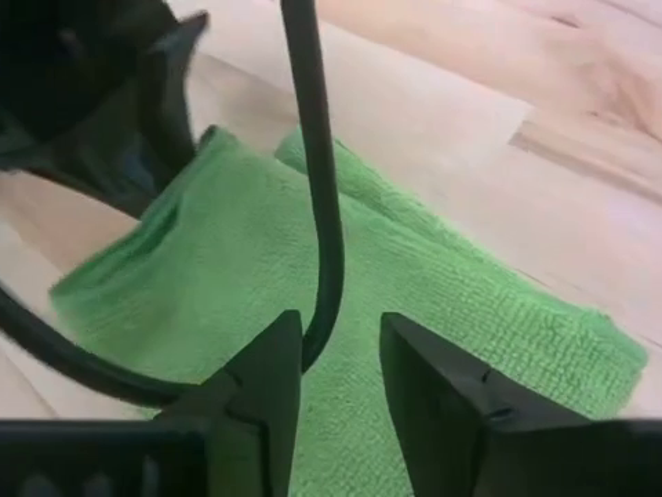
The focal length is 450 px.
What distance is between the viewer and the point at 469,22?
0.220 metres

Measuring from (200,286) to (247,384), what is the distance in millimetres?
132

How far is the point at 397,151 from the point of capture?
0.666 feet

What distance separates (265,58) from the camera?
0.232 meters

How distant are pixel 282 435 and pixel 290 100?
0.182 metres

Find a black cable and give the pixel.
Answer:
(317,207)

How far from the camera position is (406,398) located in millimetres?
88

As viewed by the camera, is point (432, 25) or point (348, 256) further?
point (432, 25)

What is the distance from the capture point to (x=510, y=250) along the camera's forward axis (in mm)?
182

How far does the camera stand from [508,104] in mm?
203

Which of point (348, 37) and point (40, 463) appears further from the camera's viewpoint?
point (348, 37)

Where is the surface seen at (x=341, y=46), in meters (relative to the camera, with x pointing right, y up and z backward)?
(0.005, 0.102, -0.227)

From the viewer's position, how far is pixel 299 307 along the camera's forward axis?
184mm

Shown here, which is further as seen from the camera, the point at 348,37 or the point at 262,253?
the point at 348,37

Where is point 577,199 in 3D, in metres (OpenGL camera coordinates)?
(0.098, 0.020, -0.185)

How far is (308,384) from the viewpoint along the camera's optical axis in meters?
0.173

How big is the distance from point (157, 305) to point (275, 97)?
11.6 centimetres

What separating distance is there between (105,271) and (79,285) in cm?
1.4
